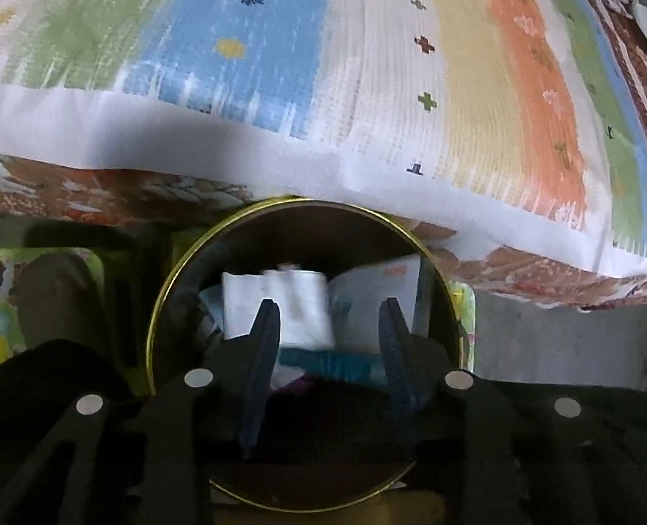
* **shallower of the point at <492, 344> and the point at <261, 216>:** the point at <261, 216>
* **closer: the point at <52, 204> or the point at <120, 429>:** the point at <120, 429>
* **camera depth of the point at <518, 239>:** 12 in
